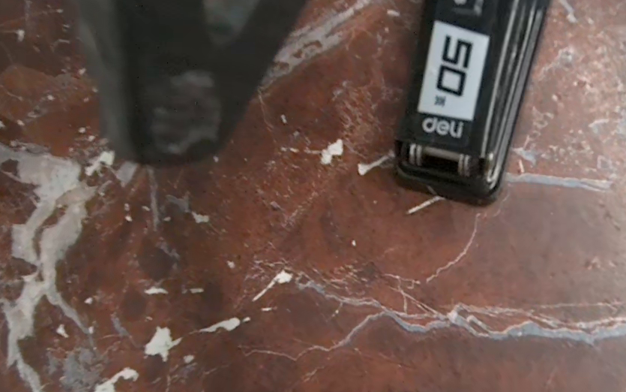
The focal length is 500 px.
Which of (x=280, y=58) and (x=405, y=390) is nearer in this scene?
(x=405, y=390)

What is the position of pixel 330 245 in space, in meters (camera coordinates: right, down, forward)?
(0.006, 0.015, 0.159)

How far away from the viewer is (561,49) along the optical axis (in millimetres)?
152

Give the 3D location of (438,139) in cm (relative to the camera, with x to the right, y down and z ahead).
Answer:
(3.1, -1.2, 12.3)

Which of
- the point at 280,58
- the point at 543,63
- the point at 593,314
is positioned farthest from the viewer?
the point at 280,58

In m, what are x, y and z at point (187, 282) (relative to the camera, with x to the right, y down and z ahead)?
(-0.041, 0.028, 0.169)

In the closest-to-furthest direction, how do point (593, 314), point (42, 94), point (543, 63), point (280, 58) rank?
point (593, 314) < point (543, 63) < point (280, 58) < point (42, 94)

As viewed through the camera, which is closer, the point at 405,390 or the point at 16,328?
the point at 405,390

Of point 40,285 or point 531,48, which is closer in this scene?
point 531,48

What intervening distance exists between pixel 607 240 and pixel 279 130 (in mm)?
106

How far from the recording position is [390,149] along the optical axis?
0.525 ft

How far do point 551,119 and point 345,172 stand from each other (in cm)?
6.4

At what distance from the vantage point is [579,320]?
0.437 ft

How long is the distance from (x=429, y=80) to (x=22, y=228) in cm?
15.5

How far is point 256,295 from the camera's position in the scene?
0.531 feet

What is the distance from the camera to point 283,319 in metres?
0.157

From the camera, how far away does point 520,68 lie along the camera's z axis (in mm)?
137

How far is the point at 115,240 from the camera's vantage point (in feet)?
0.593

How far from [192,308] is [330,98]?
3.10 inches

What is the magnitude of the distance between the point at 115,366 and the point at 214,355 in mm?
36

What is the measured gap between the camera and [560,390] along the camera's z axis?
130 mm

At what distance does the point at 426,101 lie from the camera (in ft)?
0.407

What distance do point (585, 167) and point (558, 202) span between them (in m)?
0.012
